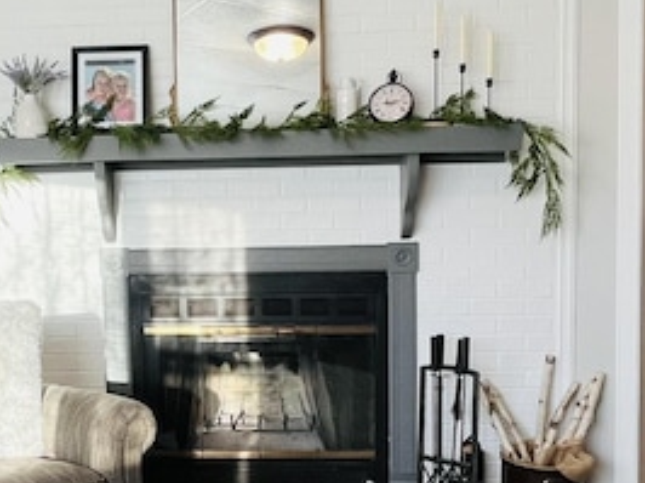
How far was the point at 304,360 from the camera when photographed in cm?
350

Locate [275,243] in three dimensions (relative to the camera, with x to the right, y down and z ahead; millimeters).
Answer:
(-182, 11, 3395)

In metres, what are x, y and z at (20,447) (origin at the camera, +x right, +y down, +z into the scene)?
(-0.86, 0.59, 2.51)

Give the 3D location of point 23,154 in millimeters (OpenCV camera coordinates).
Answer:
(-1054, -307, 3113)

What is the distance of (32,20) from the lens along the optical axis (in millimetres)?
3316

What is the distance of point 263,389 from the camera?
353 cm

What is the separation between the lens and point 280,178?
3.38m

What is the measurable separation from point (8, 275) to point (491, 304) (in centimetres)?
180

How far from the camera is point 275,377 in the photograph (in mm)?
3523

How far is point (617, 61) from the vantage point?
328cm

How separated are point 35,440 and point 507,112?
6.49ft

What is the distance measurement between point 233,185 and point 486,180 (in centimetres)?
91

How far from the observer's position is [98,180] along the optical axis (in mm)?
3184

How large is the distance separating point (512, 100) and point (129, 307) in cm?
158

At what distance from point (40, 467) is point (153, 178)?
1.31m

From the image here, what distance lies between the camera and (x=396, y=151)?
3143 mm

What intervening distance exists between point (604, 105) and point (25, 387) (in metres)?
2.16

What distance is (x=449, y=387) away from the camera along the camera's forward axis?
344 cm
